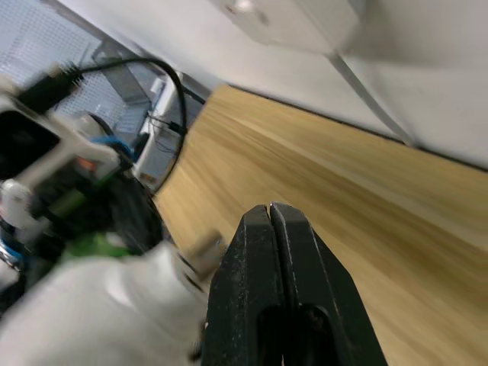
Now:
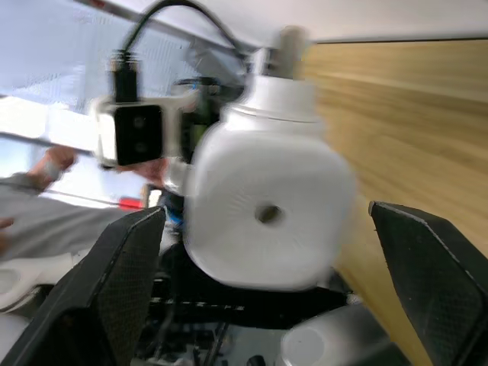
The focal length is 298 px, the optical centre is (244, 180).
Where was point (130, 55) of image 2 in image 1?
moved
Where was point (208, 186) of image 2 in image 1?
moved
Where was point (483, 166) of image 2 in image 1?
[348, 240]
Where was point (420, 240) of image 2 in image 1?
on the gripper
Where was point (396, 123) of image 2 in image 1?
[287, 183]
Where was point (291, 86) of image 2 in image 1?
moved
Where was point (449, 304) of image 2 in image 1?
on the gripper
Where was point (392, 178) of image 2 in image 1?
hidden
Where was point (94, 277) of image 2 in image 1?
on the gripper
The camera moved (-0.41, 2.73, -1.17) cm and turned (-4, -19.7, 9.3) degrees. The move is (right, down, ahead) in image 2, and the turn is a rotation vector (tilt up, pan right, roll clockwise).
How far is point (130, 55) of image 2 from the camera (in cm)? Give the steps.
Match in image 1: it moved, so can't triangulate
Estimated depth: about 19.3 cm
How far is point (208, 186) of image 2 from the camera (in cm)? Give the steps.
Match in image 1: it moved, so can't triangulate
Estimated depth: about 9.8 cm
